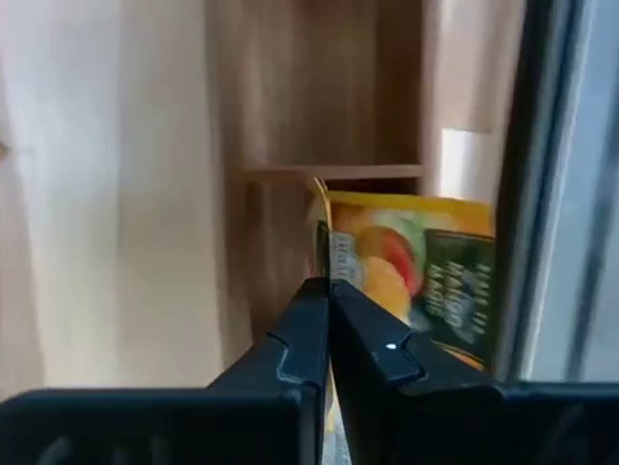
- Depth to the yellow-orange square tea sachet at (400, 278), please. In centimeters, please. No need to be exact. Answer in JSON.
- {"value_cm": 14}
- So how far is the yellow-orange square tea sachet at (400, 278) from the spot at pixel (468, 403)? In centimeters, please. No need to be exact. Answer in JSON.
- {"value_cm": 10}
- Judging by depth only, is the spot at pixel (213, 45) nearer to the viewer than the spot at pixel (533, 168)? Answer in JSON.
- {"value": true}
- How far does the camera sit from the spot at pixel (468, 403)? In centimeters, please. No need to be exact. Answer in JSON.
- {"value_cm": 4}
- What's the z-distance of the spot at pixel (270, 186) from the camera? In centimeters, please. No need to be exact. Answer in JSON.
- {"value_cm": 19}
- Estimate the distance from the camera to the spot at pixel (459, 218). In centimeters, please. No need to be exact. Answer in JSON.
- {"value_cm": 13}
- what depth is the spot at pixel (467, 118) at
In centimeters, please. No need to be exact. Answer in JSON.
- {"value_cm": 21}
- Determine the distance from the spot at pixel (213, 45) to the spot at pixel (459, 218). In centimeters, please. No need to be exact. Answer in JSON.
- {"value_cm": 12}
